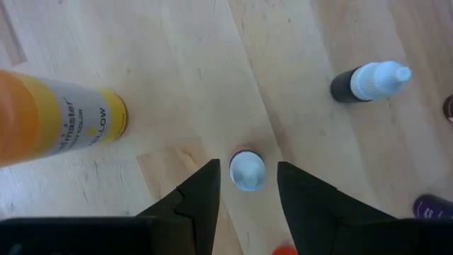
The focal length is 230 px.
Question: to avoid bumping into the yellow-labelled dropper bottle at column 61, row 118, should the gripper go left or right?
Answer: right

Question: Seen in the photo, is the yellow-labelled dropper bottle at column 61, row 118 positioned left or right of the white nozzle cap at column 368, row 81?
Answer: left

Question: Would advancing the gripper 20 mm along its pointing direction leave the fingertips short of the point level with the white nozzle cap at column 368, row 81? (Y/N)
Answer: N.

